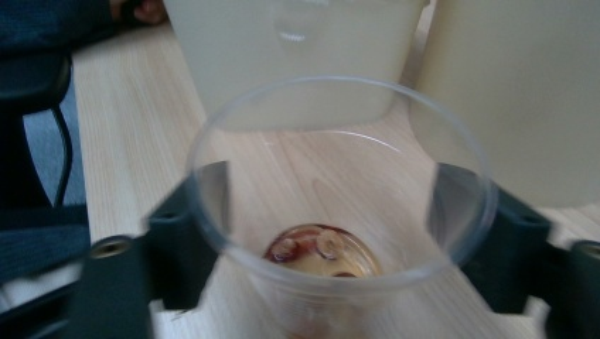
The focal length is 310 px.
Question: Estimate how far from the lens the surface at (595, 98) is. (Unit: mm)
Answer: Approximately 122mm

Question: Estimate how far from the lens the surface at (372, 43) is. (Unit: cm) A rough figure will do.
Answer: Approximately 17cm

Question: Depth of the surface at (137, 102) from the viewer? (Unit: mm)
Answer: Approximately 246mm

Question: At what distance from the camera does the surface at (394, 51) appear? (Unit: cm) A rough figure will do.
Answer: Approximately 18cm

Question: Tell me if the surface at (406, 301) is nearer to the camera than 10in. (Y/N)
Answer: Y

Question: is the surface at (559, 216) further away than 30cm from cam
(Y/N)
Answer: N

